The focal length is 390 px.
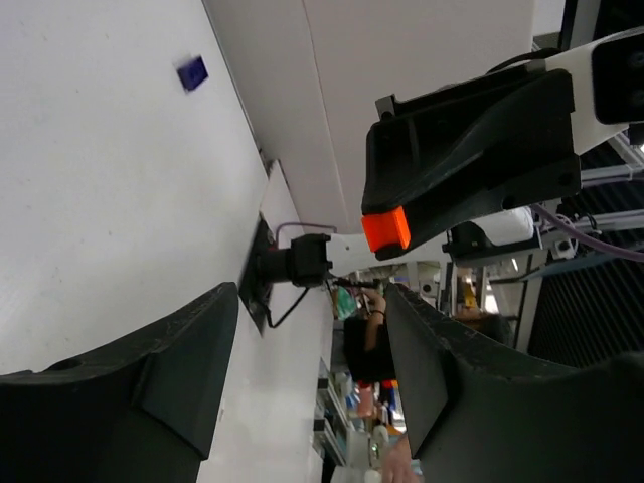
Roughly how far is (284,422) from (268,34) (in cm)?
73.4

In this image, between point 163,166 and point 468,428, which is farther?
point 163,166

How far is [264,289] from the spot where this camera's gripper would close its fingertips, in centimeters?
60.1

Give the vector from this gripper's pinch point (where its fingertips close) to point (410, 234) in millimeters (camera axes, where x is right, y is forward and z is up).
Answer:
(43, 21, 22)

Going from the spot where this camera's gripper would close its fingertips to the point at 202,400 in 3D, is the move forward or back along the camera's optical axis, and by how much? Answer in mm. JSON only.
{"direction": "back", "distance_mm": 43}

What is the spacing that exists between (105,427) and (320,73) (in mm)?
794

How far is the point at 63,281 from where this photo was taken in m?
0.31

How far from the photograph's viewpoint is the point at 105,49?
1.281 feet

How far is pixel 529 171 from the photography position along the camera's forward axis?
199 mm

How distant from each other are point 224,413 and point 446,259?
0.38 m

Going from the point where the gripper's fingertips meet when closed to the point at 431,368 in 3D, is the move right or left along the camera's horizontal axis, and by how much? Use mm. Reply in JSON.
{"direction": "right", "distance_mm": 28}

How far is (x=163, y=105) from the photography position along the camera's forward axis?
1.584ft

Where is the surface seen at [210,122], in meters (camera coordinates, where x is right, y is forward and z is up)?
(-0.176, 0.606, 0.193)

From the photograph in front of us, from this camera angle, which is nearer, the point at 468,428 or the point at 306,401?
the point at 468,428

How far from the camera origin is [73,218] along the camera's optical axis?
331 mm

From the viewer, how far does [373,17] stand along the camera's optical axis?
69.1 cm

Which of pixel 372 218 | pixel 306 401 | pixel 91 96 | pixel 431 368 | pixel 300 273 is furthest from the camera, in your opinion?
pixel 306 401

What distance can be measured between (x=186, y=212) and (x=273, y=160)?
42.8 centimetres

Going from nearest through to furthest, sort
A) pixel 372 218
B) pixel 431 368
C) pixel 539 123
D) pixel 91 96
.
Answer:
pixel 431 368, pixel 372 218, pixel 539 123, pixel 91 96

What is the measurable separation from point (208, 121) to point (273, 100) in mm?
244

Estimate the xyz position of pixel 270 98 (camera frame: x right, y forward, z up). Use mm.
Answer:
(-112, 801, 304)

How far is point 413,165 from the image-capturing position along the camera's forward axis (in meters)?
0.18

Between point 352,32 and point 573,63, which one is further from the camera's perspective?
point 352,32

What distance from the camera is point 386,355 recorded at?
1191mm

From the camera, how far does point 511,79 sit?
207 mm

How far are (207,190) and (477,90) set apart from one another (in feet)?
1.44

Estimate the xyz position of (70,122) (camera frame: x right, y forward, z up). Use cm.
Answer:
(-22.1, 33.8, 10.8)
